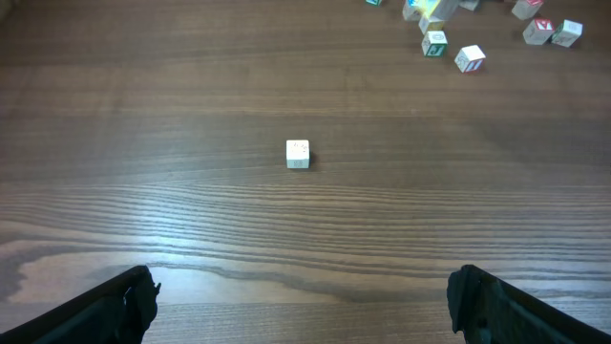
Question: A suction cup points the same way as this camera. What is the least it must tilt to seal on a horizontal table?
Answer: ~26 deg.

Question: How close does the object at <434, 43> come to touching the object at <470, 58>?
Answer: ~24 millimetres.

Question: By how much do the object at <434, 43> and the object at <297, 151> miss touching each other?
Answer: ~284 millimetres.

